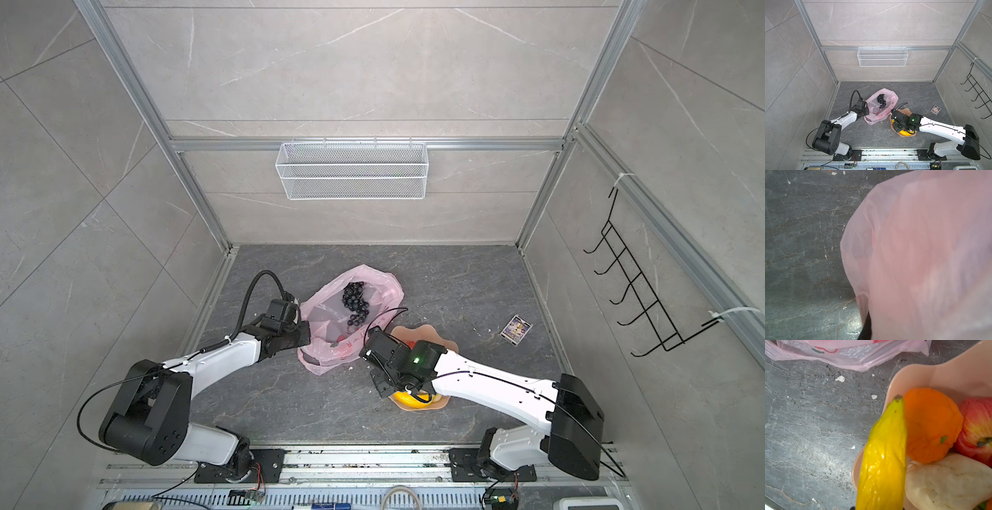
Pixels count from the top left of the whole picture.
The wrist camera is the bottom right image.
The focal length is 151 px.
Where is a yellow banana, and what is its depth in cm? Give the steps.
Position in the image: (883, 468)
Edge pixels: (859, 477), (904, 481)
Size in pixels = √((904 − 859)² + (481 − 477)²) = 45 px
Actual size ≈ 2.4 cm
Distance from the camera = focal length × actual size ÷ size in pixels = 151 × 2.4 ÷ 45 = 8.1 cm
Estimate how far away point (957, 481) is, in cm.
13.5
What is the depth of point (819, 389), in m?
0.211
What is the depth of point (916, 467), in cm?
15.4
